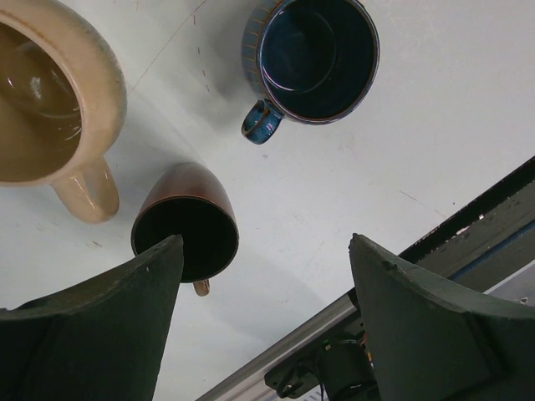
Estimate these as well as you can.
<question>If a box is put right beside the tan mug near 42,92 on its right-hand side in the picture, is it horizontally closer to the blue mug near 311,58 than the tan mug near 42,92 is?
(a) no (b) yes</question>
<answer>b</answer>
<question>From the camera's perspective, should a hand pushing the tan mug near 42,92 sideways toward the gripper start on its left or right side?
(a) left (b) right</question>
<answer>a</answer>
